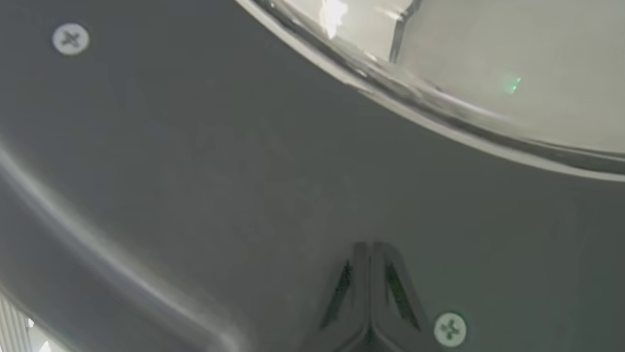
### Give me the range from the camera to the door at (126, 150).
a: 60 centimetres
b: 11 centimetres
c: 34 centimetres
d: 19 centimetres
b

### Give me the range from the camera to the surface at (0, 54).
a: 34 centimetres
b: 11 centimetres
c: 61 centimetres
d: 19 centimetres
b

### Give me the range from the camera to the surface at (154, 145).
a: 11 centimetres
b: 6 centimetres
a

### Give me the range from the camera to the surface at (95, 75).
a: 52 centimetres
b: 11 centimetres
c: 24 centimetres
b

